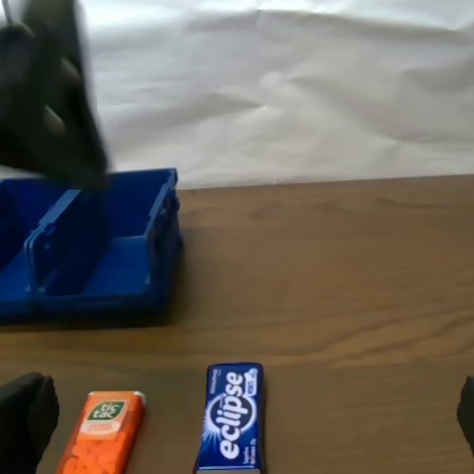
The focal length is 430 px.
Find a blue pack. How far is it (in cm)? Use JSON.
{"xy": [232, 427], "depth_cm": 25.8}
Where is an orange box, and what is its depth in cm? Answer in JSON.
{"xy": [98, 453], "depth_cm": 25.2}
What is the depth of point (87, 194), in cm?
44.8
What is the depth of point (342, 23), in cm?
52.1
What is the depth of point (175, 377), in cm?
32.3
